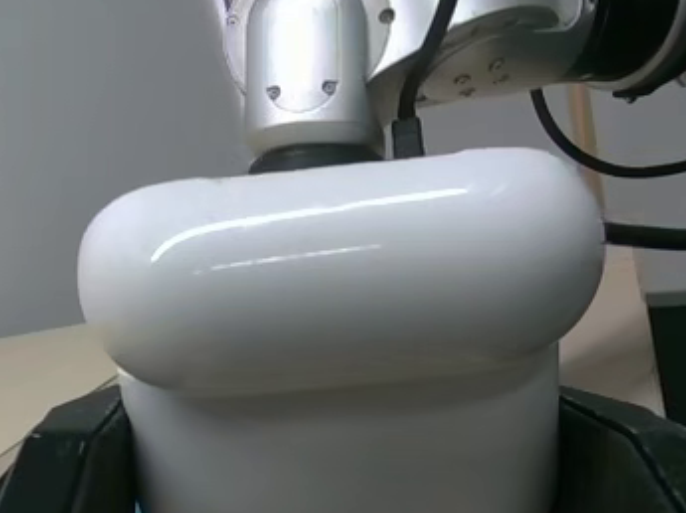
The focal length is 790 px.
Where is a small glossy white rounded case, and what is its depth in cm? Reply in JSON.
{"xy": [331, 339], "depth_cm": 7.4}
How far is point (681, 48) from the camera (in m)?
0.298
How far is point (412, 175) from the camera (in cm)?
7.5
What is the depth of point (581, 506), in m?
0.086
